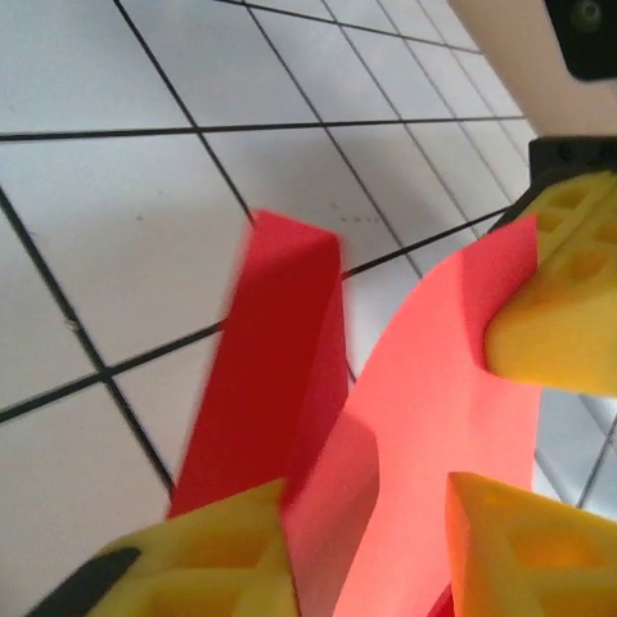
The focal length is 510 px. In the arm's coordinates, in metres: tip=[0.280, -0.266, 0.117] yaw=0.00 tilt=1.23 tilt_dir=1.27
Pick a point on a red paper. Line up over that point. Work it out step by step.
Red paper: pixel (426, 414)
Spot straight below the gripper: (167, 580)
Gap right in the image ~ 0.009 m
Gap up in the image ~ 0.019 m
Image right, in the arm's axes = (cos(yaw), sin(yaw)) = (cos(0.00), sin(0.00)) = (1.000, 0.000)
Image up, in the arm's axes = (-sin(yaw), cos(yaw)) = (0.000, 1.000)
Move = gap right * image right + gap up * image up = 0.009 * (1.000, 0.000) + 0.019 * (0.000, 1.000) = (0.009, 0.019) m
Goal = tip + move = (0.280, -0.266) + (0.009, 0.019) = (0.289, -0.247) m
Distance to move = sqrt(0.009**2 + 0.019**2) = 0.021 m
Lined up before moving (within 0.02 m)? 0.021 >= 0.02, so no
